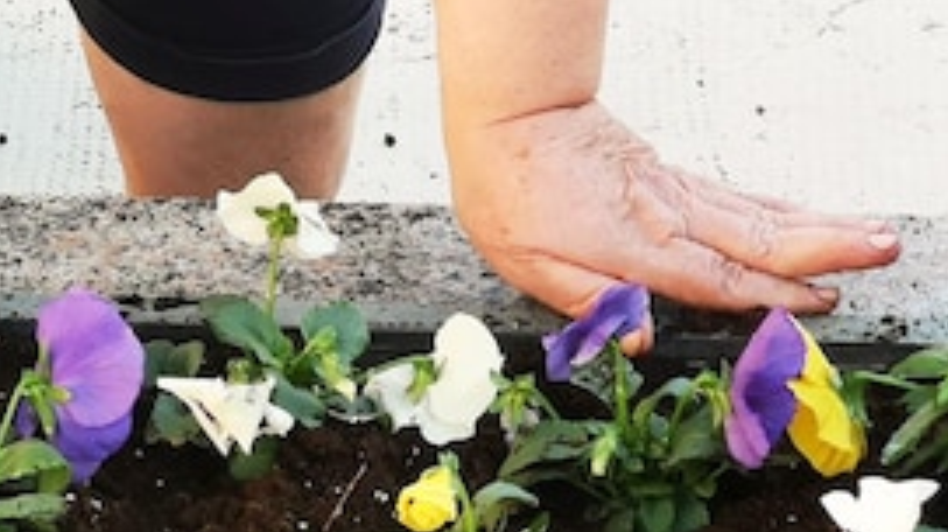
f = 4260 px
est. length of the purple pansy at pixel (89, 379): 0.07 metres.
